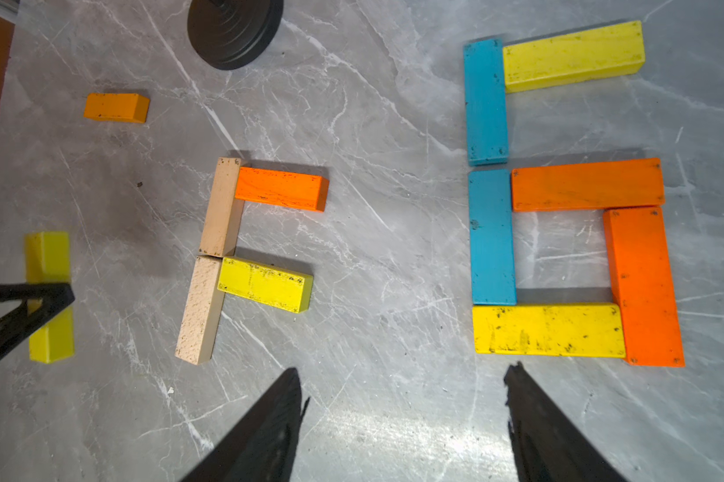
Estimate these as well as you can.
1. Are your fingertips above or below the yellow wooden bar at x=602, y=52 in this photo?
Below.
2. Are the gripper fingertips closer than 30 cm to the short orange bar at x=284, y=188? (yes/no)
Yes.
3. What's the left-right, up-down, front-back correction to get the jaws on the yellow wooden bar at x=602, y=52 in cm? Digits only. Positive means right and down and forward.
(13.7, -9.2, 17.1)
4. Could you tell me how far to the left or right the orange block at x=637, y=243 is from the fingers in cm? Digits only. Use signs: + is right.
14.6
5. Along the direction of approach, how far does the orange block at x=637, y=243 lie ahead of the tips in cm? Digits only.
9.9
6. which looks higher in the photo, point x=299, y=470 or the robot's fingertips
The robot's fingertips.
